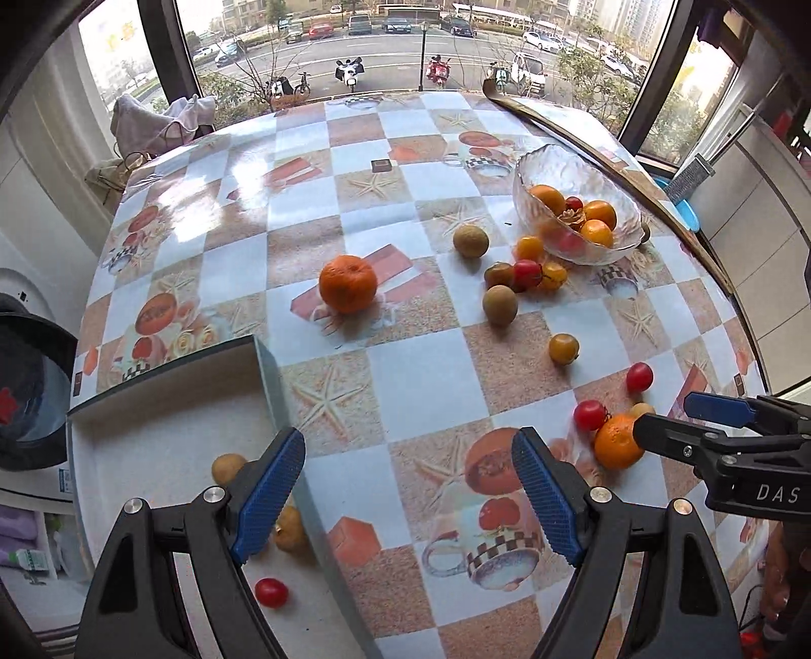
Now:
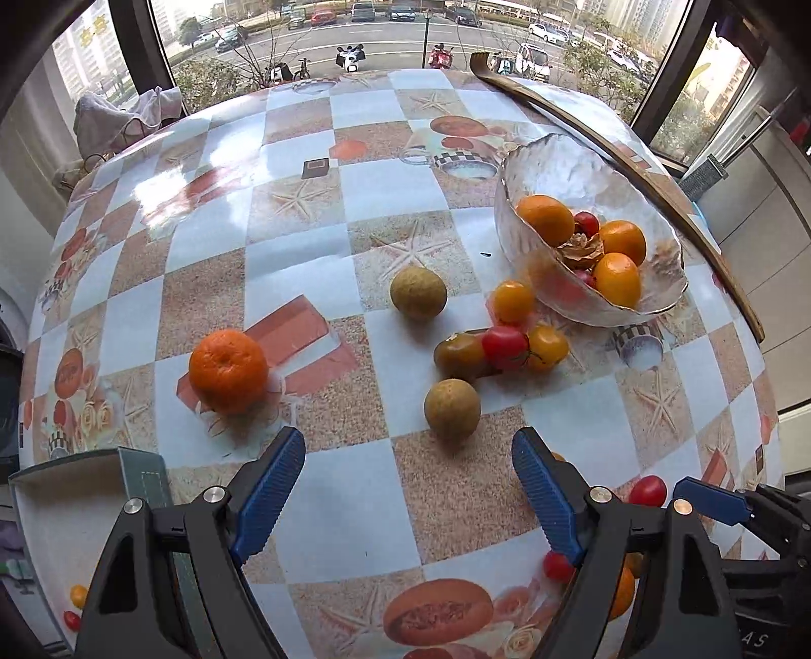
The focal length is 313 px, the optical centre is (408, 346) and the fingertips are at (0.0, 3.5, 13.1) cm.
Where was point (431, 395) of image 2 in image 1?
[487, 295]
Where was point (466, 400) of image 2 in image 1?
[509, 295]
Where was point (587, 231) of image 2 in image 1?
[574, 208]
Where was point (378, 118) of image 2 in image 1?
[419, 131]
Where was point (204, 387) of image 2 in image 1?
[339, 286]
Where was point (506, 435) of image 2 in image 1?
[534, 327]
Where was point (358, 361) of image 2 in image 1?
[434, 282]
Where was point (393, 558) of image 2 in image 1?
[469, 412]
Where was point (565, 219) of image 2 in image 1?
[560, 200]
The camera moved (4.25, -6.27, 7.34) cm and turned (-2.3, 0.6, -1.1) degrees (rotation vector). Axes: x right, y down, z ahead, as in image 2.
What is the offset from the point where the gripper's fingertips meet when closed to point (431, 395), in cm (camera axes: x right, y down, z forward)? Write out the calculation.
Match in image 1: (487, 295)
Lens distortion: small
Corrected for the turn = (487, 295) rotated by (2.3, -0.6, 1.1) degrees = (485, 284)
Shift in y = 284 - 395 = -111 px
Pixels from centre = 284 - 346 = -62 px
Depth = (focal length · move down - pixels from centre · move ahead) / shift = (313 · (-6.27) - (-62) · 7.34) / (-111) = (-1962.51 - (-455.08)) / (-111) = -1507.43 / (-111) = 13.6 cm
Right of the camera = (x - centre x) · depth / focal length = (431 - 408) · 13.6 / 313 = 1.0 cm
Down from the camera = (y - centre y) · depth / focal length = (395 - 346) · 13.6 / 313 = 2.1 cm
From the fingertips = (right, down, depth) - fingertips = (1.0, 2.1, 13.6) - (0.0, 3.5, 13.1) = (1.0, -1.4, 0.5) cm
Between the fingers? maybe
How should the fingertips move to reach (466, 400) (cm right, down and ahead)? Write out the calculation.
Match in image 1: (509, 295)
Lens distortion: small
Corrected for the turn = (509, 295) rotated by (2.3, -0.6, 1.1) degrees = (507, 284)
Shift in y = 284 - 400 = -116 px
Pixels from centre = 284 - 346 = -62 px
Depth = (focal length · move down - pixels from centre · move ahead) / shift = (313 · (-6.27) - (-62) · 7.34) / (-116) = (-1962.51 - (-455.08)) / (-116) = -1507.43 / (-116) = 13.0 cm
Right of the camera = (x - centre x) · depth / focal length = (466 - 408) · 13.0 / 313 = 2.4 cm
Down from the camera = (y - centre y) · depth / focal length = (400 - 346) · 13.0 / 313 = 2.2 cm
From the fingertips = (right, down, depth) - fingertips = (2.4, 2.2, 13.0) - (0.0, 3.5, 13.1) = (2.4, -1.3, -0.1) cm
Between the fingers? maybe
